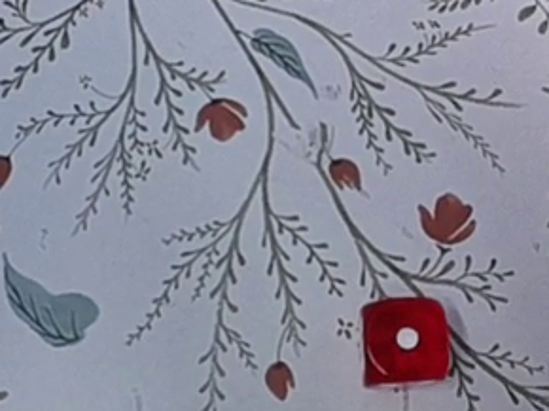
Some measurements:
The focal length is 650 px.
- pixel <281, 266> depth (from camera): 136mm
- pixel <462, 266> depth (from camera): 133mm
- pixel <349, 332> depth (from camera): 130mm
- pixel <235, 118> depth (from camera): 150mm
